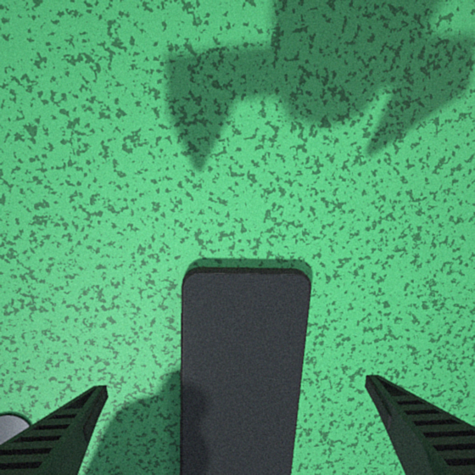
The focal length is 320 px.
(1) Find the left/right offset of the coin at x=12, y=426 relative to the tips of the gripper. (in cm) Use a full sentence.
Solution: For the fingers to line up with the coin at x=12, y=426, the hand should shift 13.6 centimetres left.
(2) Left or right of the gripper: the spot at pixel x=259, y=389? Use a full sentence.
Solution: Compared with the jaws, the spot at pixel x=259, y=389 is off to the right.
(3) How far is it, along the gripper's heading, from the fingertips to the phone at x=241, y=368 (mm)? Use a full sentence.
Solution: The remaining forward travel before the fingers are even with the phone at x=241, y=368 is 79 millimetres.
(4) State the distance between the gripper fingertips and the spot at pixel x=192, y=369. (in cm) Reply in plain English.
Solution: Straight-line range from the fingertips to the spot at pixel x=192, y=369: 9.8 centimetres.
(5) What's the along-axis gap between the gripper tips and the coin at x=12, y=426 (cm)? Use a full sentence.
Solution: The forward distance from the fingertips along the gripper's pointing direction to the coin at x=12, y=426 is 7.3 centimetres.
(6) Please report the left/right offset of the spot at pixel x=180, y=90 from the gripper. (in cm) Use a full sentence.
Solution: Relative to the jaws, the side-to-side position of the spot at pixel x=180, y=90 is 2.7 centimetres left.
